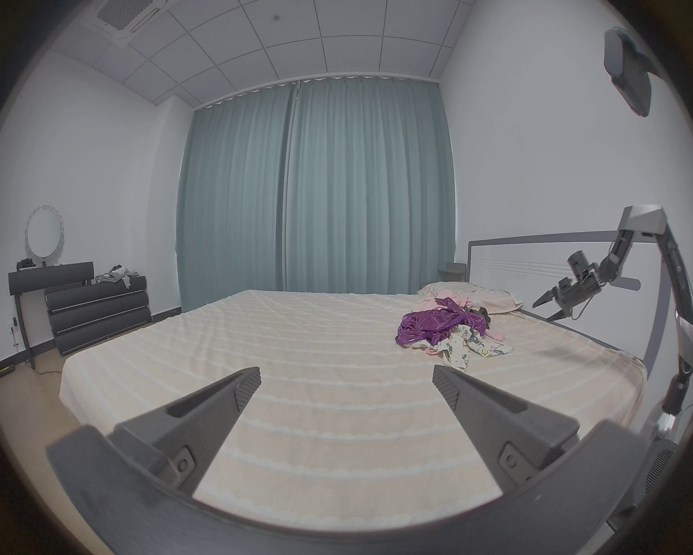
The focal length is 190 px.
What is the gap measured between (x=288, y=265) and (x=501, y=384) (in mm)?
1794

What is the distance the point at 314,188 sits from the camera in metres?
1.72

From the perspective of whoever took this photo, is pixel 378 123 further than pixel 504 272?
Yes

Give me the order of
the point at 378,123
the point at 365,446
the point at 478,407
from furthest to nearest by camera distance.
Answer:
the point at 378,123 → the point at 365,446 → the point at 478,407

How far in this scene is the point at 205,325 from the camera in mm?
719

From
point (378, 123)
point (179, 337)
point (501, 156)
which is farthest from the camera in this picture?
point (378, 123)

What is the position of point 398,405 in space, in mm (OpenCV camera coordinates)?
(113, 275, 343)

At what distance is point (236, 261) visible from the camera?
1835 millimetres

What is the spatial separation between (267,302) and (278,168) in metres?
1.41

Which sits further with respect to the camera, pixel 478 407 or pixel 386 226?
pixel 386 226

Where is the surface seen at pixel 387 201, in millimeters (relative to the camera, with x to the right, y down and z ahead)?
(401, -721, 1698)

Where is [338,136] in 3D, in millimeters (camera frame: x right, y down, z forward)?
(-70, -1443, 1650)

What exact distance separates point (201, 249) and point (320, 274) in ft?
4.80

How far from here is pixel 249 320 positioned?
2.751 feet

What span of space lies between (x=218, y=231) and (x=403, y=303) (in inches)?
79.31

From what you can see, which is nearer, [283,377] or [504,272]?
[283,377]

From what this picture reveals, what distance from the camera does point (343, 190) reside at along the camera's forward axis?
170.9 centimetres

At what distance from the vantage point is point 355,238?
1756 millimetres

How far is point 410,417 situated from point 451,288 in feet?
3.58

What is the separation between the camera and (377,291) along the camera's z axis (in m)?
1.79

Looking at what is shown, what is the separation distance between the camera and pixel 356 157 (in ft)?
5.47

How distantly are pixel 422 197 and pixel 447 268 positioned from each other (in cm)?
76.4

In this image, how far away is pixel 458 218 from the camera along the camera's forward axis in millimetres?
1641
